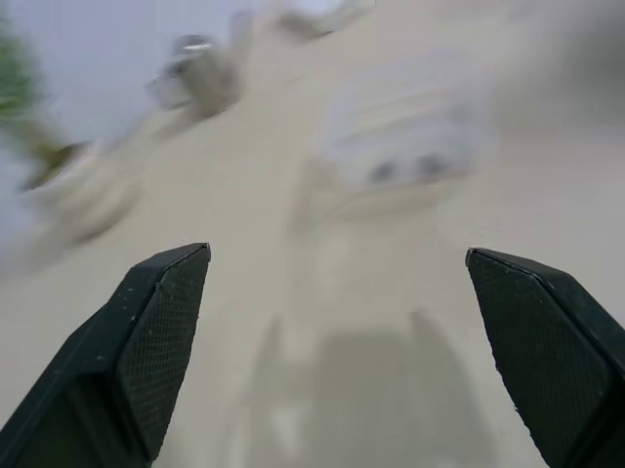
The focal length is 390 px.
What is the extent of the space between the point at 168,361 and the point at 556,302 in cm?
7.3

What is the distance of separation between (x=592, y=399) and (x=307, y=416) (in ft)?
0.529

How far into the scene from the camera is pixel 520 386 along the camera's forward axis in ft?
0.257

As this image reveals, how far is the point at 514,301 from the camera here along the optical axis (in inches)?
3.20

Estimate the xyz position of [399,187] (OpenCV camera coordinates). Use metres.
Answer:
(0.065, -0.036, 0.288)

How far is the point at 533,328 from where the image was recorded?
0.074 m

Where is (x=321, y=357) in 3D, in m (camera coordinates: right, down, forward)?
(0.005, 0.069, 0.219)

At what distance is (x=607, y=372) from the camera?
0.057 metres

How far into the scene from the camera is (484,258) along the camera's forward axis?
9.6 cm

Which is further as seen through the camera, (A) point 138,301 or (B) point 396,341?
(B) point 396,341

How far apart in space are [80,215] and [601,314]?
0.517 m

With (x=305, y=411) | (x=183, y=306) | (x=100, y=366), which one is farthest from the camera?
(x=305, y=411)

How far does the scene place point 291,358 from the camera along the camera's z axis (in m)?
0.228

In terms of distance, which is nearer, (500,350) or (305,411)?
(500,350)

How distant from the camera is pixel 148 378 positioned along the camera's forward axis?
67 mm

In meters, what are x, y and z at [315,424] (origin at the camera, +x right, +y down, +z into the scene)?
(0.002, 0.095, 0.193)

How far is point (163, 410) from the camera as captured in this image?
0.239ft

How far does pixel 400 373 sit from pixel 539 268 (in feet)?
0.411

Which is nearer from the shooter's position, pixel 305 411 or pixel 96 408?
pixel 96 408

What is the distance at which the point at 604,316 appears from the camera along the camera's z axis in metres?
0.066

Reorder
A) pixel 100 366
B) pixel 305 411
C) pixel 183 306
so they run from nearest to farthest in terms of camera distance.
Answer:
pixel 100 366, pixel 183 306, pixel 305 411

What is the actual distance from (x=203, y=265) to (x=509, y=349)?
2.94 inches

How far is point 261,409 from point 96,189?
1.163ft
